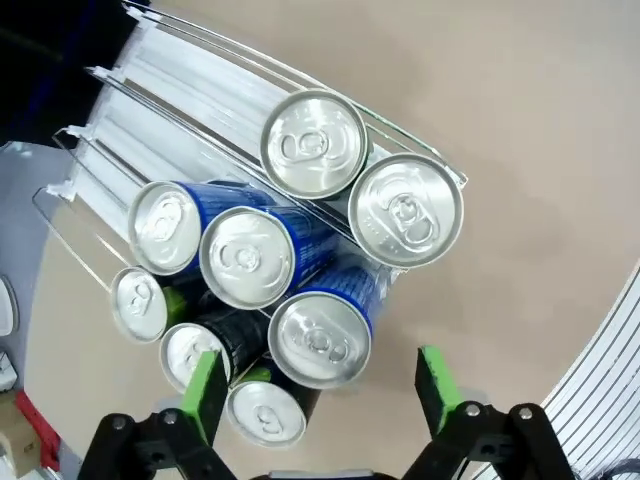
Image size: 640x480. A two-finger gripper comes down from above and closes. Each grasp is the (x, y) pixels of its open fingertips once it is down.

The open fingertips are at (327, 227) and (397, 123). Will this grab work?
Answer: Yes

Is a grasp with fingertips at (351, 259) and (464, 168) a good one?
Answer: Yes

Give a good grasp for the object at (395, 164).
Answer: [[328, 229], [397, 131]]

